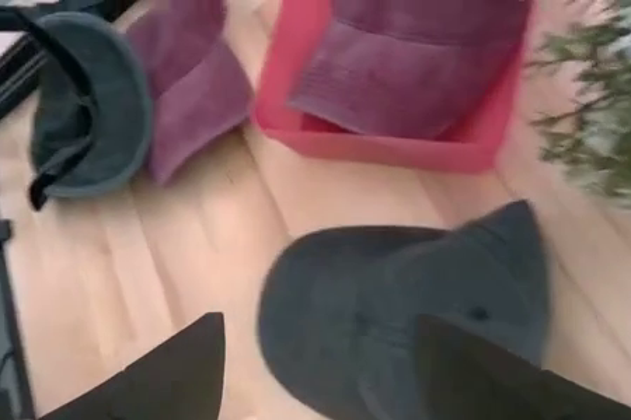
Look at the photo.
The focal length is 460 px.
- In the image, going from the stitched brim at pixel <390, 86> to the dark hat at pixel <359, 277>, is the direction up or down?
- Down
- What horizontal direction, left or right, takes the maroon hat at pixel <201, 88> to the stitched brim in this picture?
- Right
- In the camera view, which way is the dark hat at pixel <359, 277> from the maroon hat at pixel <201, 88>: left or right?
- Right
